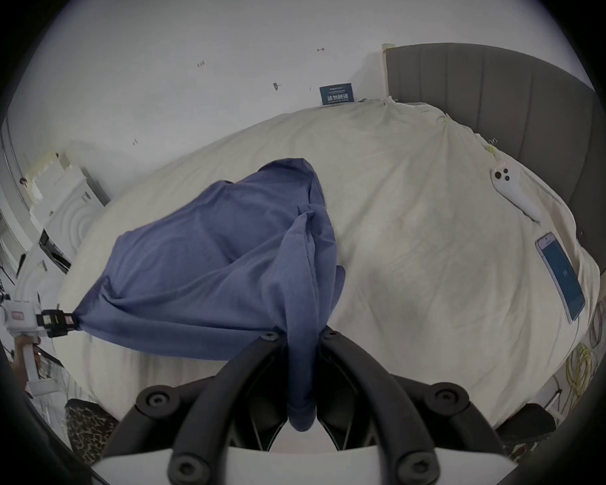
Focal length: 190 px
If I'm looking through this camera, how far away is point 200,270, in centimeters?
24.5
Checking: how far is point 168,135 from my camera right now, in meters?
0.841
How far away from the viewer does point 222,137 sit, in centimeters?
92.7
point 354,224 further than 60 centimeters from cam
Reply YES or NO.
NO
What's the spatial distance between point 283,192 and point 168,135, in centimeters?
111.1
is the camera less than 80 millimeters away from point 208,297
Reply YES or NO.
NO
